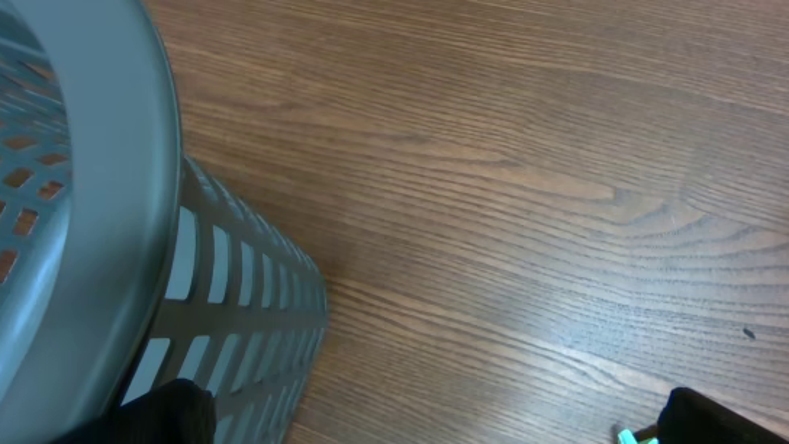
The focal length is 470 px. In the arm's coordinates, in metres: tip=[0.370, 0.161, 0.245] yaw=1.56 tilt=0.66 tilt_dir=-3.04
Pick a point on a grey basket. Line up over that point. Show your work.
Grey basket: at (142, 286)
Going straight down, the gripper lands at: (461, 357)
Error right in the image ≈ -0.046 m
Error up in the image ≈ 0.023 m
Image right, in the arm's axes = (cos(yaw), sin(yaw)) = (cos(1.56), sin(1.56)) = (0.011, 1.000)
Image up, in the arm's axes = (-sin(yaw), cos(yaw)) = (-1.000, 0.011)
Move = error right · image right + error up · image up = -0.046 · (0.011, 1.000) + 0.023 · (-1.000, 0.011) = (-0.024, -0.046) m
Target = tip + move = (0.370, 0.161) + (-0.024, -0.046) = (0.346, 0.115) m
Distance to move = √((-0.024)² + (-0.046)²) = 0.052 m
Lined up before the move (within 0.02 m)? 0.052 ≥ 0.02, so no
